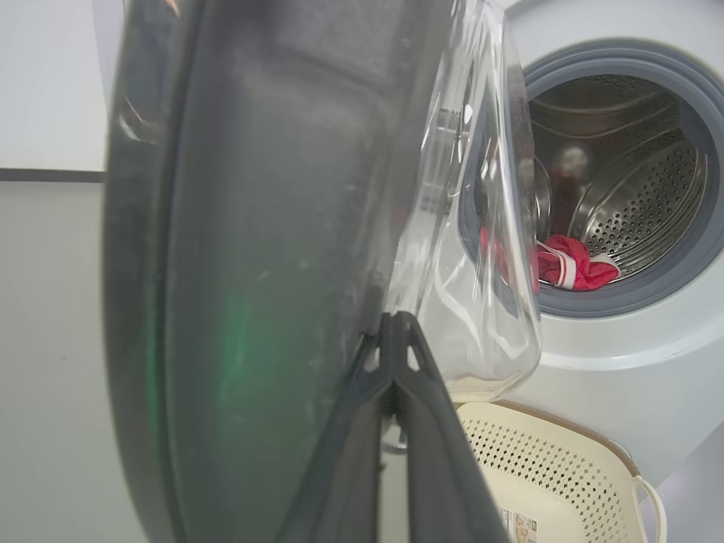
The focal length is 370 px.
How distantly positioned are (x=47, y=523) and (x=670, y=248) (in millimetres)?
914

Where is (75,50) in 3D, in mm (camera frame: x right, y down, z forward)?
(-1022, -791, 1374)

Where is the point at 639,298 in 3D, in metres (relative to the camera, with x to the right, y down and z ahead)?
(0.379, 0.036, 0.464)

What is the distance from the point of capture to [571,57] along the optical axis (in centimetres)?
40.5

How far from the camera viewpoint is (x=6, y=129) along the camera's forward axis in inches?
56.60

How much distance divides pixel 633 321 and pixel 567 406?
0.172 m

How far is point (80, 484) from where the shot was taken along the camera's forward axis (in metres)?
0.534

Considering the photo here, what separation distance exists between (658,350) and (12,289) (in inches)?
51.90

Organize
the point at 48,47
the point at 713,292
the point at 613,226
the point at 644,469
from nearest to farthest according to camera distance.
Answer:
the point at 713,292 → the point at 644,469 → the point at 613,226 → the point at 48,47

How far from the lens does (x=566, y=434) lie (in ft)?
1.823

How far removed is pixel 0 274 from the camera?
947 millimetres

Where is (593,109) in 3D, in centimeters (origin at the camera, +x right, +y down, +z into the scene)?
(45.6, -32.0, 68.9)

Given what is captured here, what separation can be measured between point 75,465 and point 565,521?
782mm

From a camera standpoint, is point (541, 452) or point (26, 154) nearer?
point (541, 452)

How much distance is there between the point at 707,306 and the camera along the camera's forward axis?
1.406 feet

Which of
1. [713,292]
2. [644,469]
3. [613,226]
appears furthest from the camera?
[613,226]

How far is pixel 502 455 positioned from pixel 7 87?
6.516ft

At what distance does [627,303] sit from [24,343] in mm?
1089

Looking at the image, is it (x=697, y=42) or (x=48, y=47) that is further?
(x=48, y=47)

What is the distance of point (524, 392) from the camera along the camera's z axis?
57.4cm

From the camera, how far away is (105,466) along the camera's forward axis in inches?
22.22

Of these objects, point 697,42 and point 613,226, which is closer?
point 697,42

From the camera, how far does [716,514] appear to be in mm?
585
